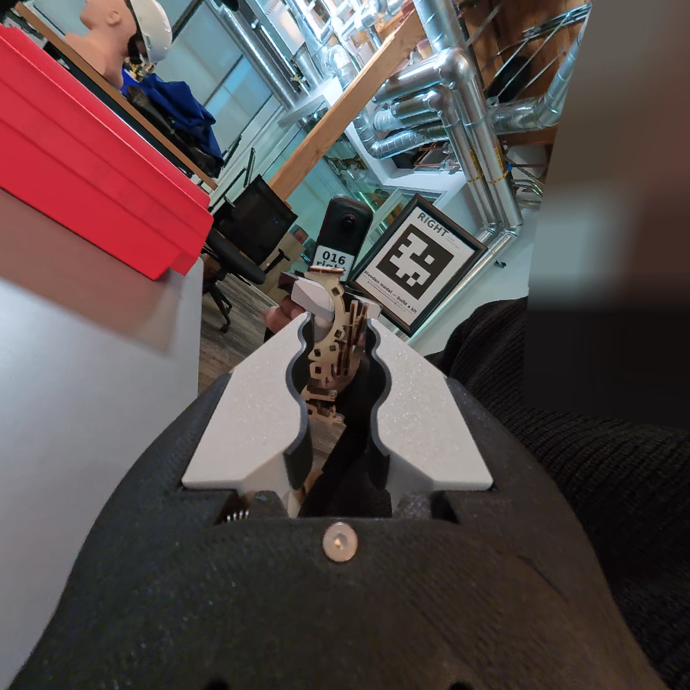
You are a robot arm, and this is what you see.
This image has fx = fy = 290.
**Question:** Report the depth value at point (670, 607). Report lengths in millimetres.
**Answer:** Estimated at 133 mm.

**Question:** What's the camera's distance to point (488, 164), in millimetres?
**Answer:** I'd say 2421 mm.

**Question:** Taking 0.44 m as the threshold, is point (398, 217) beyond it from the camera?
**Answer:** Yes

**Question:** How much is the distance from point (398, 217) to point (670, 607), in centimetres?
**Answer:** 81.4 cm

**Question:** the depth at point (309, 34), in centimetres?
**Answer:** I'd say 343.6 cm.

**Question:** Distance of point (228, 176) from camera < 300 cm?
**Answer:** No

